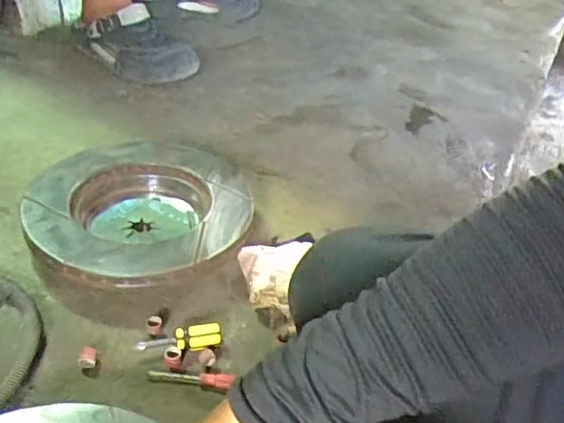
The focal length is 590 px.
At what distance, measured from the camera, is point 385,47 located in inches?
53.35

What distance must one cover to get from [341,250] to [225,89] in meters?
0.662

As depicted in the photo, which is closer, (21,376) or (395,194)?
(21,376)

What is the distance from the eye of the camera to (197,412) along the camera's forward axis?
51.9 cm

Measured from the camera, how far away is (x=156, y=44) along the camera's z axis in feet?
3.310

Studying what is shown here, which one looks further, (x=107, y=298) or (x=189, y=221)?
(x=189, y=221)

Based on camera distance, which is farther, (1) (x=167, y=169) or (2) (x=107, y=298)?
(1) (x=167, y=169)

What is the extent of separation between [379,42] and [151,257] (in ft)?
3.156

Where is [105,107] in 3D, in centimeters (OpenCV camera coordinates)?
(-28.0, -16.5, 94.0)

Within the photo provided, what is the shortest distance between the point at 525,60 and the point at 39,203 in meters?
1.092

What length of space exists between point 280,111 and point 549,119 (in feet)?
3.206

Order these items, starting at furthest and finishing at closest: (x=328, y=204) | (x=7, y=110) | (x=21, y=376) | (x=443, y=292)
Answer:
(x=7, y=110) > (x=328, y=204) > (x=21, y=376) > (x=443, y=292)

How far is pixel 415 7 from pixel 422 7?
0.029 m

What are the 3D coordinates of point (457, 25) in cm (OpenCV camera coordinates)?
(46.0, -48.9, 155.3)

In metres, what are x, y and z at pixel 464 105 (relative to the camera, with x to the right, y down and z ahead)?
(0.346, -0.200, 1.120)

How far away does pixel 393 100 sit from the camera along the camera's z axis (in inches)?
42.97

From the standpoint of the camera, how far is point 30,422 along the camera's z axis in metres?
0.443

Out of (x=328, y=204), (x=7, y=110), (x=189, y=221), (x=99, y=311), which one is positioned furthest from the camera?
(x=7, y=110)

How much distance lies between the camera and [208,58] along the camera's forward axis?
1111 mm

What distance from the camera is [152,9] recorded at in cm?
126.2

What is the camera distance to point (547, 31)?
1408mm

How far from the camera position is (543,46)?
1.372 m

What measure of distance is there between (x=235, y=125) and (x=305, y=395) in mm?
713
